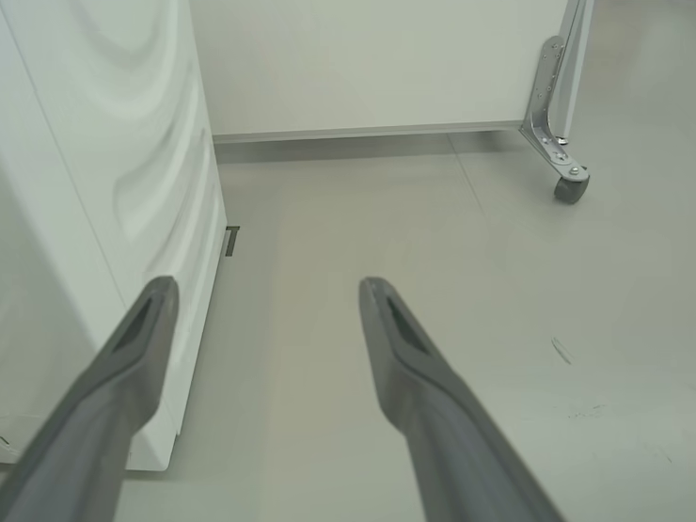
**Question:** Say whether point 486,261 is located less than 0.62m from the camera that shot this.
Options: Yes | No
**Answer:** No

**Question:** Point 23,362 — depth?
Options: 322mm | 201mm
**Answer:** 322mm

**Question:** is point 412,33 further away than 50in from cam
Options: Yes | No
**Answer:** No

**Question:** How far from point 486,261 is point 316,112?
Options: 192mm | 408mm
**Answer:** 408mm

